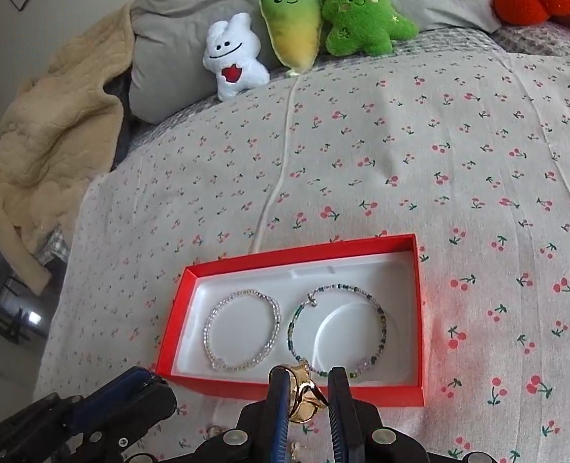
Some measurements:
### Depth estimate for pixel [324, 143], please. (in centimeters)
Approximately 35 centimeters.

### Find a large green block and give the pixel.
This photo doesn't show any large green block.

